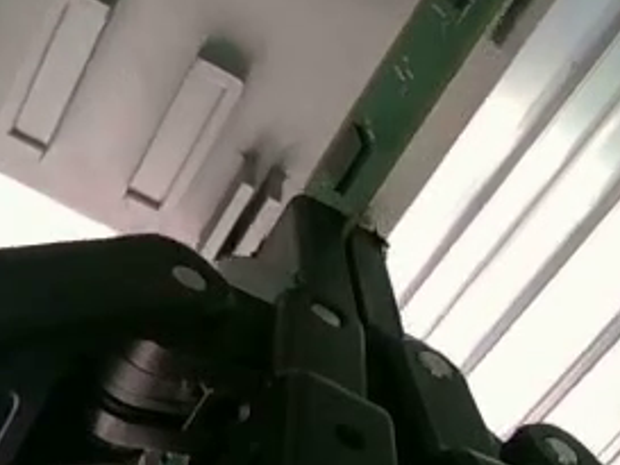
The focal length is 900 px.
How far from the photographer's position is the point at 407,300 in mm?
349

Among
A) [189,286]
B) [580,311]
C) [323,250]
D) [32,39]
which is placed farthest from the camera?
[580,311]

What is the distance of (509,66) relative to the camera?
1.019 ft

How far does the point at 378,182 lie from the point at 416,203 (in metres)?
0.171

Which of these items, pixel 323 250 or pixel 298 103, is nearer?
pixel 323 250

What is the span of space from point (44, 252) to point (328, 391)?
1.42 inches

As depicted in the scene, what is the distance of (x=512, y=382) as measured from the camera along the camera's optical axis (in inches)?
14.39

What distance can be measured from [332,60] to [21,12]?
0.101 meters

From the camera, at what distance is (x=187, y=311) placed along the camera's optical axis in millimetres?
107

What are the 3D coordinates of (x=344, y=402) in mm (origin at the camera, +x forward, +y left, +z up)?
(98, -4, -19)

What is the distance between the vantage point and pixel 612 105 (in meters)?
0.317

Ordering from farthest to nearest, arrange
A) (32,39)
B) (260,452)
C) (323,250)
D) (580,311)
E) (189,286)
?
(580,311), (32,39), (323,250), (189,286), (260,452)

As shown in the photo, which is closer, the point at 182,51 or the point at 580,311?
the point at 182,51

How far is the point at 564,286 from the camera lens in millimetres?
347

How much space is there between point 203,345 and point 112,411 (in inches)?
0.53

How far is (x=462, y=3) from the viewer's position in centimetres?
16.2

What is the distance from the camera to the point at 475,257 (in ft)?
1.119

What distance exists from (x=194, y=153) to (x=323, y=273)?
0.172 metres

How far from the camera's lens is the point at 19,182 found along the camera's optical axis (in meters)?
0.322

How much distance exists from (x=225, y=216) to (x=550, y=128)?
11.7 centimetres

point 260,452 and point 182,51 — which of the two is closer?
point 260,452

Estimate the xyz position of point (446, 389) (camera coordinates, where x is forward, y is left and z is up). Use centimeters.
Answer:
(12.4, -1.9, -2.2)

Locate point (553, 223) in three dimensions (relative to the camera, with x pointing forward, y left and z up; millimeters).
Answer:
(335, -89, 3)
